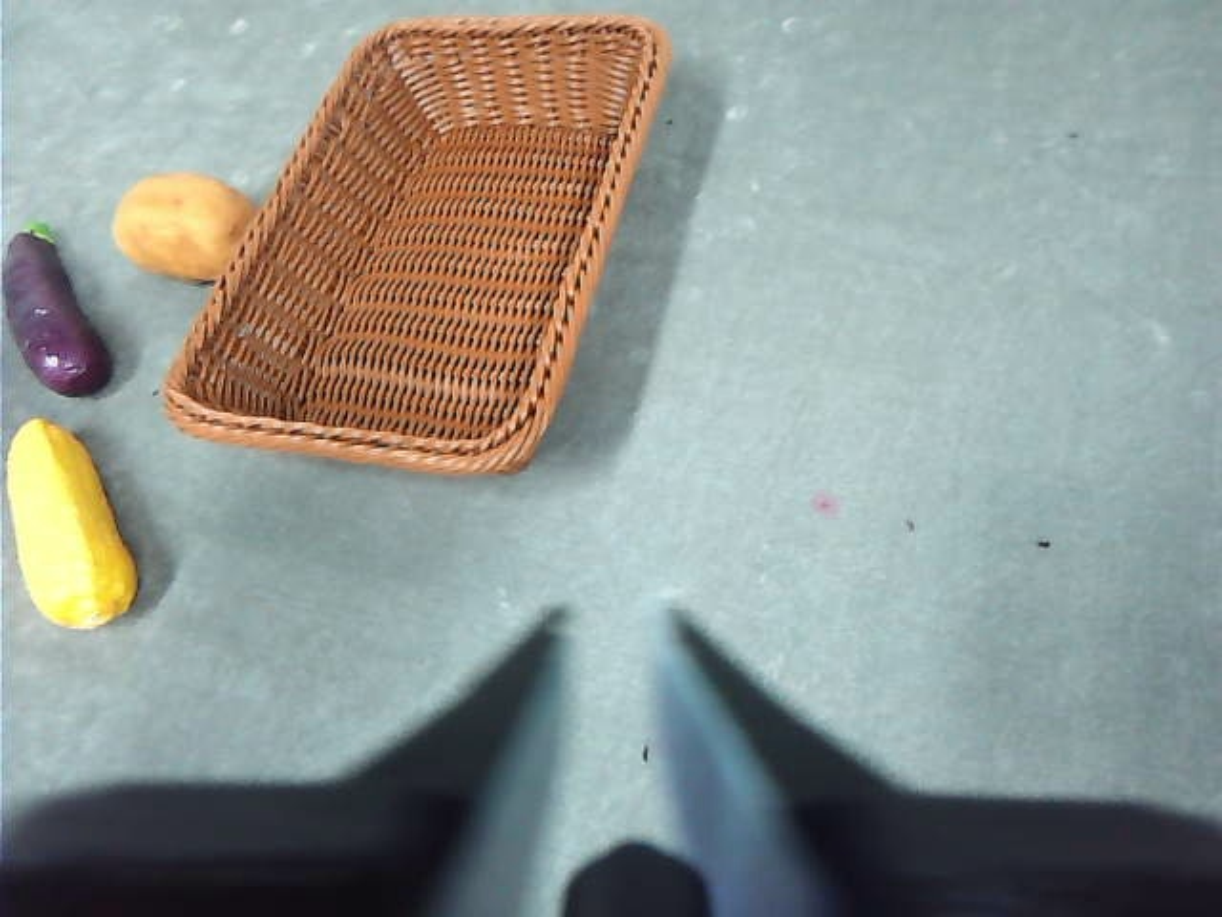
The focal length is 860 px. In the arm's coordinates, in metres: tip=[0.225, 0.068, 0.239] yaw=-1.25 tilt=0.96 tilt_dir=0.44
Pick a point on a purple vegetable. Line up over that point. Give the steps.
Purple vegetable: pixel (62, 344)
Going straight down, the gripper lands at: (720, 852)
Gap right in the image ~ -0.331 m
Gap up in the image ~ 0.247 m
Image right, in the arm's axes = (cos(yaw), sin(yaw)) = (cos(-1.25), sin(-1.25)) = (0.315, -0.949)
Image up, in the arm's axes = (-sin(yaw), cos(yaw)) = (0.949, 0.315)
Move = gap right * image right + gap up * image up = -0.331 * (0.315, -0.949) + 0.247 * (0.949, 0.315) = (0.130, 0.392) m
New position = tip + move = (0.225, 0.068) + (0.130, 0.392) = (0.355, 0.460) m
Distance to move = sqrt(0.130**2 + 0.392**2) = 0.413 m
Lined up before the move (within 0.02 m)? 0.413 >= 0.02, so no
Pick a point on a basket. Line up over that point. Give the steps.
Basket: pixel (392, 319)
Going straight down, the gripper lands at: (720, 852)
Gap right in the image ~ -0.159 m
Gap up in the image ~ 0.263 m
Image right, in the arm's axes = (cos(yaw), sin(yaw)) = (cos(-1.25), sin(-1.25)) = (0.315, -0.949)
Image up, in the arm's axes = (-sin(yaw), cos(yaw)) = (0.949, 0.315)
Move = gap right * image right + gap up * image up = -0.159 * (0.315, -0.949) + 0.263 * (0.949, 0.315) = (0.200, 0.234) m
New position = tip + move = (0.225, 0.068) + (0.200, 0.234) = (0.425, 0.302) m
Distance to move = sqrt(0.200**2 + 0.234**2) = 0.308 m
Lined up before the move (within 0.02 m)? 0.308 >= 0.02, so no
